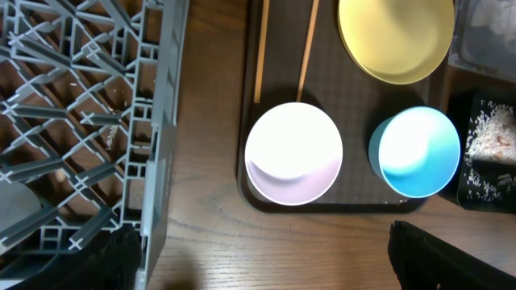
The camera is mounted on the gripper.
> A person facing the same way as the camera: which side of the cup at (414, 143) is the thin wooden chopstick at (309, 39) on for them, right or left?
Left.
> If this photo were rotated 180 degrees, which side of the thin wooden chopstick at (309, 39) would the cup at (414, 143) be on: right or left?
Left.
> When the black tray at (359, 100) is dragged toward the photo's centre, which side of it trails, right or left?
Right.
